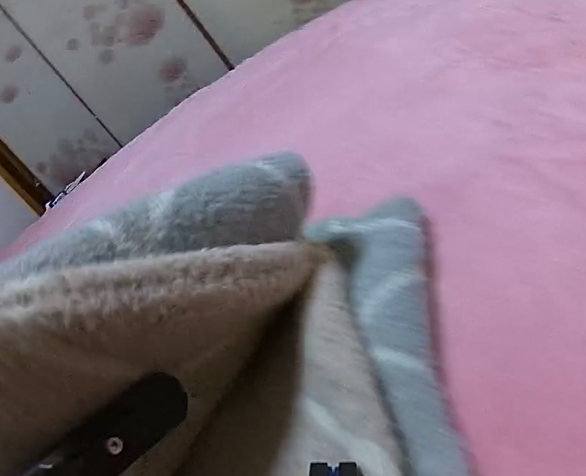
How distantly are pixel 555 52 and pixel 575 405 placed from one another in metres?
0.296

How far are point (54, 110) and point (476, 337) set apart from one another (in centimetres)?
254.6

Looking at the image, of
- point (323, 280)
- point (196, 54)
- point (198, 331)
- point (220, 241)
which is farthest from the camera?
point (196, 54)

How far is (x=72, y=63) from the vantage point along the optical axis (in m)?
1.993

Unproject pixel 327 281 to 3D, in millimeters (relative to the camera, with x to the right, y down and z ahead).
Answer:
(15, 19, 190)

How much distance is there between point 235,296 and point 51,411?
0.074 m

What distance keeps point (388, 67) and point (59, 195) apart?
77.35 inches

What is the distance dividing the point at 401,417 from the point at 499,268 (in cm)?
7.6

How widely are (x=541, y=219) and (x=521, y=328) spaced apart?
2.35 inches

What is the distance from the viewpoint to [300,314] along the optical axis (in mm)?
180

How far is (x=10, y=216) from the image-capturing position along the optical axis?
220.9 cm

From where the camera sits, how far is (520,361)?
5.29 inches

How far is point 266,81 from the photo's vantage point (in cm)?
80.1

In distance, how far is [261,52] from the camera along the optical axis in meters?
1.306

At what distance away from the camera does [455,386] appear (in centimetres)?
14.2

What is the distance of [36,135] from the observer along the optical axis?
2.224 meters

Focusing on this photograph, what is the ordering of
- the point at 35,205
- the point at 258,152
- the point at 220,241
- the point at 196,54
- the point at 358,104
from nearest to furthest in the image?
the point at 220,241 < the point at 358,104 < the point at 258,152 < the point at 196,54 < the point at 35,205

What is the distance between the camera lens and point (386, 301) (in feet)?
0.583

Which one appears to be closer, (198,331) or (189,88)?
(198,331)

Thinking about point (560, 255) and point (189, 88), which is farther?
point (189, 88)

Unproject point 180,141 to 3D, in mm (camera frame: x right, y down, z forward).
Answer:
(-216, -196, 838)

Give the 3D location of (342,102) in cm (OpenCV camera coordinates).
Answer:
(4.6, -14.0, 43.7)

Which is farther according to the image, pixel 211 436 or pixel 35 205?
pixel 35 205
